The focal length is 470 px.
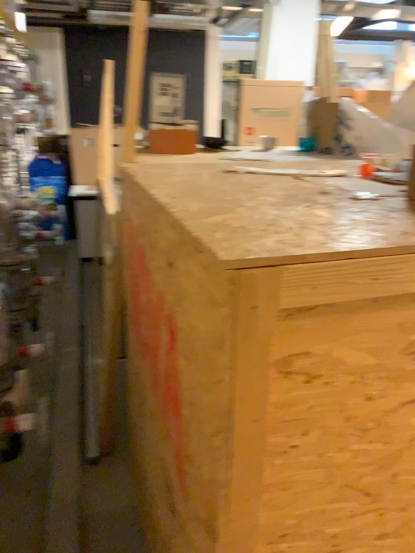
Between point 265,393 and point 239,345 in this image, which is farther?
point 265,393

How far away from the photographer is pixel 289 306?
0.66m

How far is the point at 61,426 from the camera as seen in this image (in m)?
2.32

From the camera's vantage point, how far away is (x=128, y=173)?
4.39 feet

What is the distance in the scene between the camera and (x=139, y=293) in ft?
4.14

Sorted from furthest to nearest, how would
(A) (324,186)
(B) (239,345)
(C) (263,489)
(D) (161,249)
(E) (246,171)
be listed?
(E) (246,171) → (A) (324,186) → (D) (161,249) → (C) (263,489) → (B) (239,345)

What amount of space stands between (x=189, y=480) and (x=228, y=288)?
477 millimetres

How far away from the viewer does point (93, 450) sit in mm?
2247

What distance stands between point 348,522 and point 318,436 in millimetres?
235

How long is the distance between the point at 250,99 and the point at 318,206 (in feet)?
12.2

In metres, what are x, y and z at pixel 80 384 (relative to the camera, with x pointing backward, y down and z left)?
(-2.64, 0.61, 0.72)

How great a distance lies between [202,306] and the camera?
698 mm

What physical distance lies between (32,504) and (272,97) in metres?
3.81

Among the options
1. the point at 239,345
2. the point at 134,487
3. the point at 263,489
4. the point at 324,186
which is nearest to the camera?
the point at 239,345

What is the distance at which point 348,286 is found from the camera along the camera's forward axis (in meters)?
0.67

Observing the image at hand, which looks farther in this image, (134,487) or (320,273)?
(134,487)

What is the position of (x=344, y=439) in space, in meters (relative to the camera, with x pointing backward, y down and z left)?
(-0.80, 0.28, -0.23)

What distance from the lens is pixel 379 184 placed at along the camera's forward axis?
47.9 inches

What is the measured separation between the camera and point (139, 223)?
1.17 metres

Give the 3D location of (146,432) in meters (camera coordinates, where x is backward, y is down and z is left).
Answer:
(-1.36, 0.45, 0.18)

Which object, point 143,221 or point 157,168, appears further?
point 157,168

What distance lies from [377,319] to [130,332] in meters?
0.92

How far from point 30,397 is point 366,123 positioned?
200 centimetres
